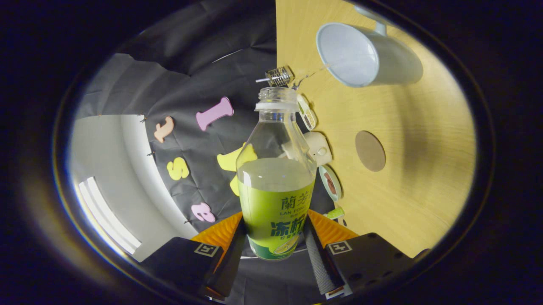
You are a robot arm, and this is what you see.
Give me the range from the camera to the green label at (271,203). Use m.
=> That's 0.078 m.
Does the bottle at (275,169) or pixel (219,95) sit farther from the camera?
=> Looks like pixel (219,95).
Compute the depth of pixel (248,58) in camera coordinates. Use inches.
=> It's roughly 27.0 in from the lens.
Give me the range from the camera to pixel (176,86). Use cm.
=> Its depth is about 72.5 cm.
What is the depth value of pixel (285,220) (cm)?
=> It's about 8.5 cm away.
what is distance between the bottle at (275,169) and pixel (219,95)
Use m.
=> About 0.928 m.
